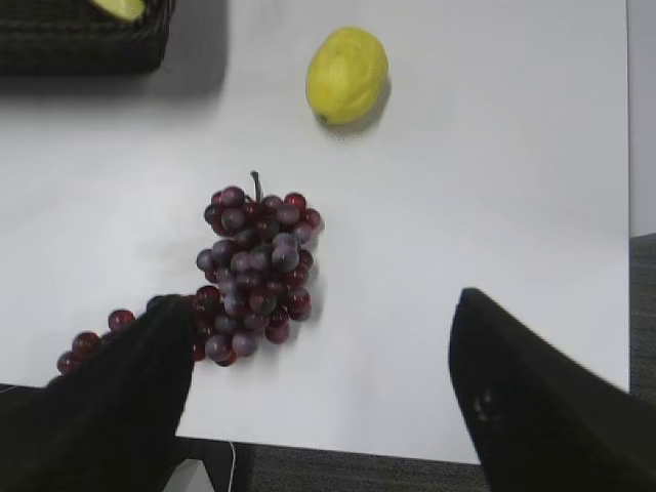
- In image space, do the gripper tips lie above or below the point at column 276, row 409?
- above
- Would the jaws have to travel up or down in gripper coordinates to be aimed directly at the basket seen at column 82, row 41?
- up
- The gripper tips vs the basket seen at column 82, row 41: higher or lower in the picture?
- lower
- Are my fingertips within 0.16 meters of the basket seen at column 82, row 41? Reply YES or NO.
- NO
